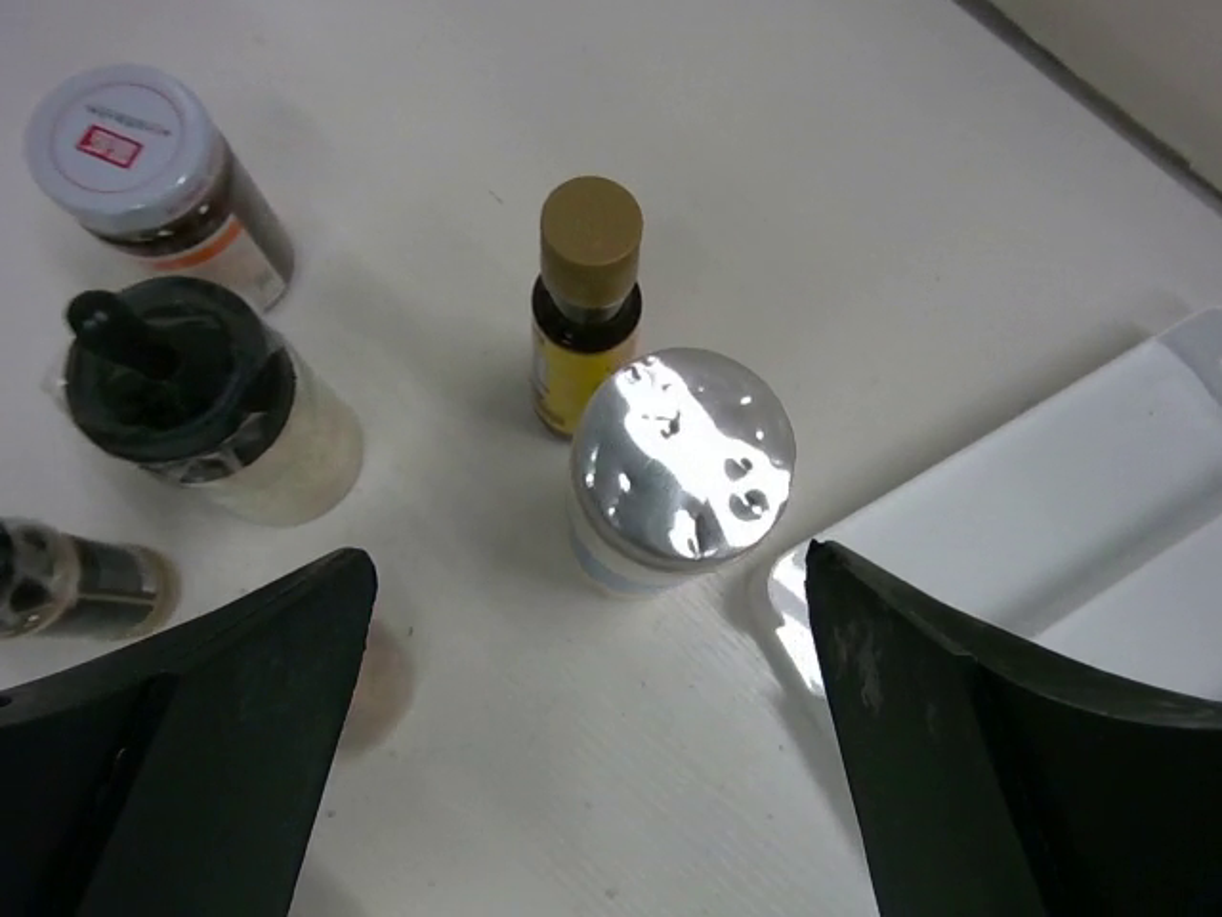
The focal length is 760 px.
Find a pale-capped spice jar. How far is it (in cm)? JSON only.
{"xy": [125, 148], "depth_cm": 25.7}
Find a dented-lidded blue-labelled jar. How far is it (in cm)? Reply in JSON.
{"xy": [684, 449], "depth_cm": 18.8}
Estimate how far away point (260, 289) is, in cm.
32.8
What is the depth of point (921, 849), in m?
0.094
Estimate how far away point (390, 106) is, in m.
0.375
